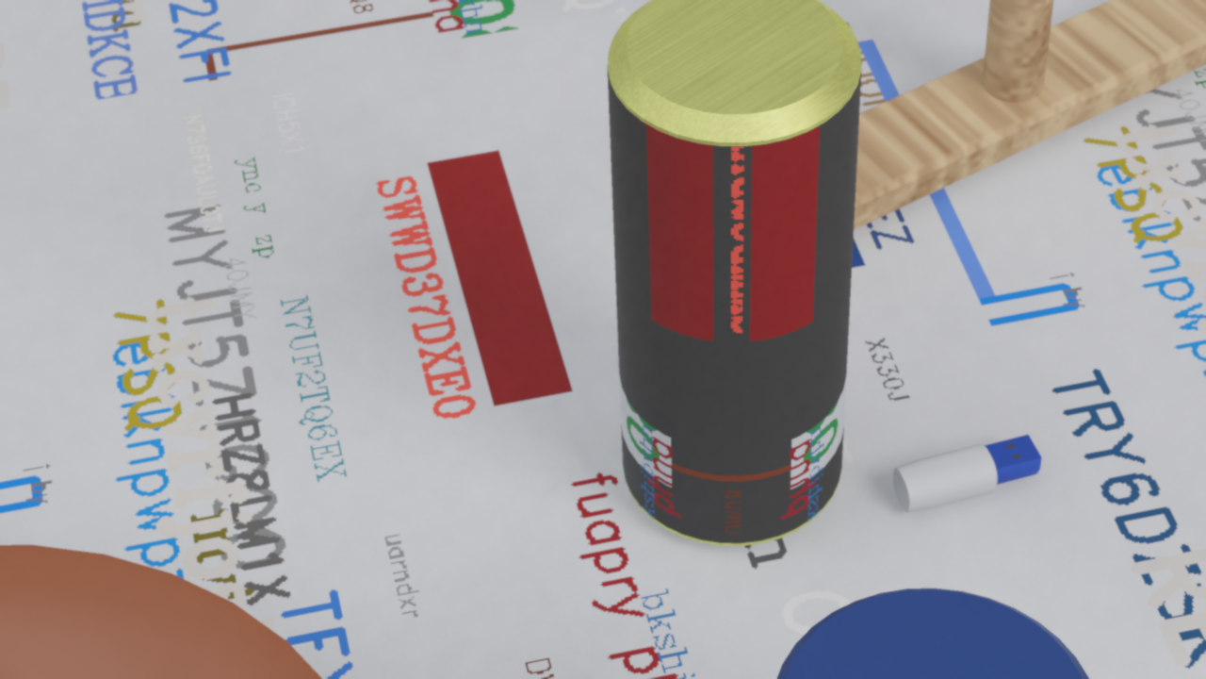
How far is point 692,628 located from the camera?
2.016 ft

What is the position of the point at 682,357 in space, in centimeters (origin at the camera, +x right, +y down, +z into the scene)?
(1.8, 0.4, 58.5)

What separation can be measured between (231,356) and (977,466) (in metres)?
0.19

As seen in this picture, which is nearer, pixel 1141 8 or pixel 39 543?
pixel 39 543

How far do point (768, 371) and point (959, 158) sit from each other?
149 millimetres

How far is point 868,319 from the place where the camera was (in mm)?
683

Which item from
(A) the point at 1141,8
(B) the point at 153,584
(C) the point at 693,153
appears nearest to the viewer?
(C) the point at 693,153

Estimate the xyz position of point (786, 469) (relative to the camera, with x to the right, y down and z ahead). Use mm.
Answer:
(42, 30, 611)

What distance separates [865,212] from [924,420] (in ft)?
0.23

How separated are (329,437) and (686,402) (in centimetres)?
10.9

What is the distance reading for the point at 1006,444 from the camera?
0.64 metres

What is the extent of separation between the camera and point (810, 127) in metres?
0.54

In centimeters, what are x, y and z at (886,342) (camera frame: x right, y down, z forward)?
(7.2, 0.1, 67.7)

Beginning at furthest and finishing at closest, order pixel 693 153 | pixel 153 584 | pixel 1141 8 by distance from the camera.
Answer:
pixel 1141 8, pixel 153 584, pixel 693 153

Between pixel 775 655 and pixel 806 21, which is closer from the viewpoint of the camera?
pixel 806 21

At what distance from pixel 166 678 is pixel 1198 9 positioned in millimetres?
350

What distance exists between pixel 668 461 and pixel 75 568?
5.41 inches

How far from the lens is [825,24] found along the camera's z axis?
1.823 ft

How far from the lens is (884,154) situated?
0.71 meters

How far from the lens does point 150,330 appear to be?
2.259 feet

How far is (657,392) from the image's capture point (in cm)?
59.9

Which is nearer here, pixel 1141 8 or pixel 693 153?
pixel 693 153

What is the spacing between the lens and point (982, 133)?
0.71m
